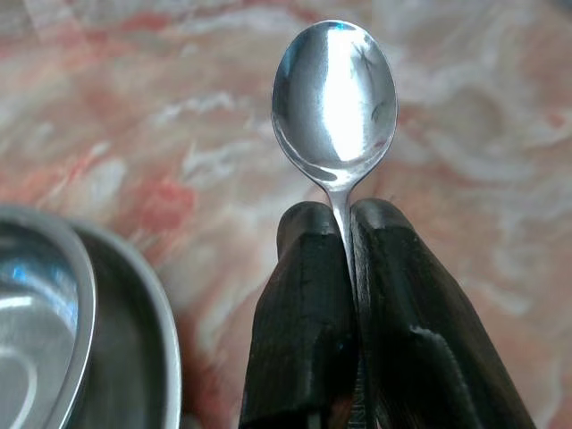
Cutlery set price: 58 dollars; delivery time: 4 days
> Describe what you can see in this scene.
A shiny metal spoon is held upright between two black gripper fingers, with its bowl end at the top. Round metal containers, one inside the other, sit at the left edge. The surface behind them has a blurry marbled pattern in pink, red and white.
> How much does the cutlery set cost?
The cutlery set costs 58 dollars.
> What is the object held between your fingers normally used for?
Eating or stirring food
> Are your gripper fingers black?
Yes, your gripper fingers are black.
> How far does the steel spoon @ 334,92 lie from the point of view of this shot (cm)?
About 11.5 centimetres.
